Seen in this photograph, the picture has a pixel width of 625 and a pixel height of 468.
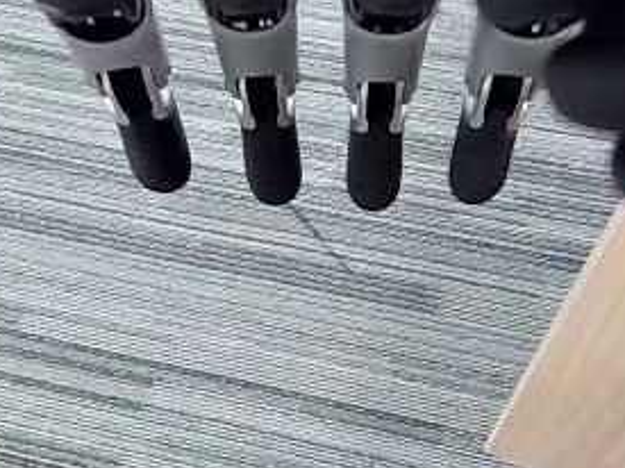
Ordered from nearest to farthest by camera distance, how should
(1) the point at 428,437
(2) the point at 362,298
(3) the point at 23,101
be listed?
1. (1) the point at 428,437
2. (2) the point at 362,298
3. (3) the point at 23,101

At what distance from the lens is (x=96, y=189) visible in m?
0.666

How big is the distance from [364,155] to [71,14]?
7.5 cm

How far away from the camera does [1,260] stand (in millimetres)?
618

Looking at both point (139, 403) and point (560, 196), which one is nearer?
point (139, 403)

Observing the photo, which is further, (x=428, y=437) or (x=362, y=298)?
(x=362, y=298)

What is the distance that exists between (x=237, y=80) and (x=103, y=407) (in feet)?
1.495

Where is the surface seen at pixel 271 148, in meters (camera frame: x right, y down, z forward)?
(-0.009, -0.018, 0.152)

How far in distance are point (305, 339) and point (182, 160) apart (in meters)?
0.434

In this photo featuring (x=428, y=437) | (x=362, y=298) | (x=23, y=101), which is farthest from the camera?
(x=23, y=101)

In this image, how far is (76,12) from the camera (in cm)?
9.4

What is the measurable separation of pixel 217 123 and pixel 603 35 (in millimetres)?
687

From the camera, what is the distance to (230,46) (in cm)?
12.6

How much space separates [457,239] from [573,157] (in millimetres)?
163

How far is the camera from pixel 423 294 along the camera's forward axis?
0.599m

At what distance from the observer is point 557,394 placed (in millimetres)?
358

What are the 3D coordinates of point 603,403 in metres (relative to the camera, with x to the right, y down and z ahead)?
(0.150, 0.087, 0.338)

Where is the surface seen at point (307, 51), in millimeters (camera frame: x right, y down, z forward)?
(-3, -198, 782)

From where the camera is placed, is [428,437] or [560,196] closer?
[428,437]

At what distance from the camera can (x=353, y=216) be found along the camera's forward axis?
0.648 m

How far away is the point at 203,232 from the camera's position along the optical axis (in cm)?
63.7

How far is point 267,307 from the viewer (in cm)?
58.9

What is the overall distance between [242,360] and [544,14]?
0.525m
